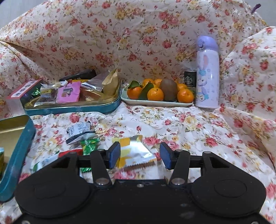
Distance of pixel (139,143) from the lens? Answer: Looks like 18.0 centimeters.
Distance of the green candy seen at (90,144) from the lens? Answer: Looks like 17.8 centimeters.
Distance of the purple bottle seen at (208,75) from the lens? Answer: Looks like 27.8 centimeters.
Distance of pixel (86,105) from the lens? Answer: Looks like 27.2 centimeters.
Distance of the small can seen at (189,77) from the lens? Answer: Looks like 34.4 centimeters.
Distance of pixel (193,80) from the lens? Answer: Looks like 34.0 centimeters.
